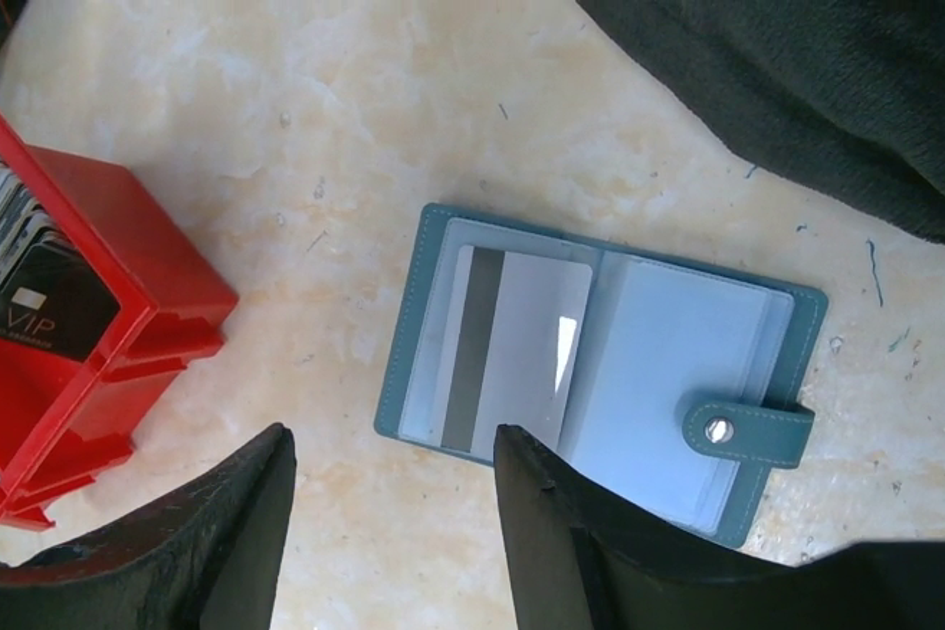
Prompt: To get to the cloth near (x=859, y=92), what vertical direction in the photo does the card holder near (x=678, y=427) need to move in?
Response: Up.

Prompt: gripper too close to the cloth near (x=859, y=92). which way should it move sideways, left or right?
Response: Left.

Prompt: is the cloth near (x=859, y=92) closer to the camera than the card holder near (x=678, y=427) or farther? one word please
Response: Closer.

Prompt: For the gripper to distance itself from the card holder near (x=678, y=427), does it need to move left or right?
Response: Left.

